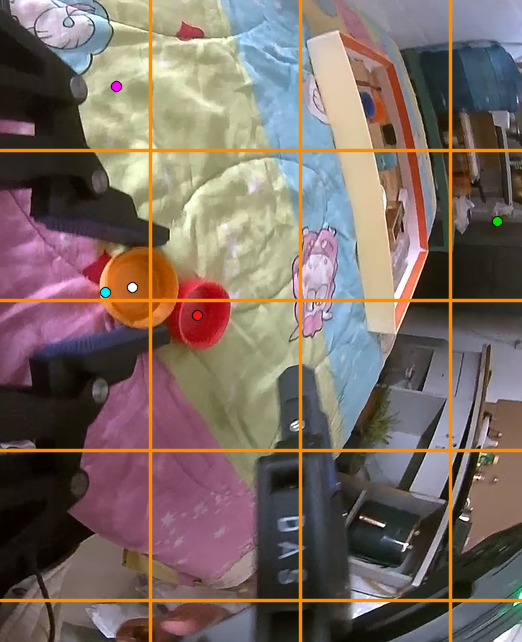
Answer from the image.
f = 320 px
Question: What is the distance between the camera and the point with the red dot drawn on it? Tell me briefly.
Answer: About 0.146 m.

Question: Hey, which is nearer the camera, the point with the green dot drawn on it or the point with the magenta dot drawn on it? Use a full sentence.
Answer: The point with the magenta dot drawn on it is closest.

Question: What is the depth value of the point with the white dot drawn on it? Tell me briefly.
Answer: Maybe 0.113 m.

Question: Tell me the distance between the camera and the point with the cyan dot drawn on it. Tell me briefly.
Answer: 0.104 m, roughly.

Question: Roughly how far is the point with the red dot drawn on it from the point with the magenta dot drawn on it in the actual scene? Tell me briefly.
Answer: The distance is about 0.110 m.

